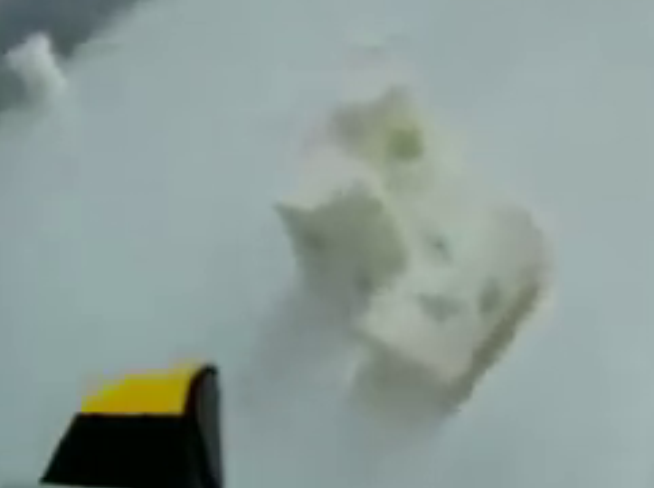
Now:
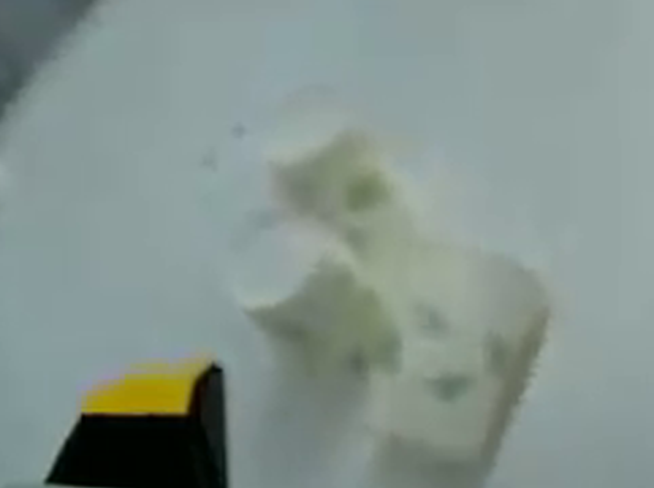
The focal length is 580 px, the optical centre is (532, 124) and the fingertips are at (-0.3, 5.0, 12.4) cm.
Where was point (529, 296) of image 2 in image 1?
[532, 249]
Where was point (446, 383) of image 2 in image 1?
[439, 304]
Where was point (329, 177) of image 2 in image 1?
[377, 126]
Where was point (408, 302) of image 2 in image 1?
[420, 227]
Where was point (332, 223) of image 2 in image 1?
[371, 162]
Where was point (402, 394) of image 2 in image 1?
[398, 307]
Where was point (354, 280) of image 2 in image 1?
[379, 208]
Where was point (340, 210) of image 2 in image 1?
[380, 154]
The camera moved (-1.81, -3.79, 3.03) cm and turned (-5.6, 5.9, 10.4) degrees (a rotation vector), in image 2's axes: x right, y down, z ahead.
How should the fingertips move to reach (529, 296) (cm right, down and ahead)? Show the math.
In image 1: (532, 249)
Lens distortion: small
With the camera's turn undone = (532, 249) rotated by (5.6, -5.9, -10.4) degrees = (490, 195)
Disparity in y = 195 - 296 = -101 px
Pixels from centre = 195 - 124 = 71 px
Depth = (focal length * move down - pixels from centre * move ahead) / disparity = (580 * (-3.79) - 71 * 3.03) / (-101) = (-2198.2 - 215.13) / (-101) = -2413.33 / (-101) = 23.9 cm
Right of the camera: about -0.1 cm
Down from the camera: about 7.3 cm
Offset = (right, down, depth) - fingertips = (-0.1, 7.3, 23.9) - (-0.3, 5.0, 12.4) = (0.2, 2.3, 11.5) cm
Between the fingers? no
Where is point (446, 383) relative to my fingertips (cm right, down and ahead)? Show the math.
In image 1: (439, 304)
Lens distortion: too large to triangulate
Depth by eye: about 20.7 cm
Right of the camera: about -3.3 cm
Down from the camera: about 10.0 cm
Offset = (right, down, depth) - fingertips = (-3.3, 10.0, 20.7) - (-0.3, 5.0, 12.4) = (-3.0, 5.0, 8.3) cm
Between the fingers? no
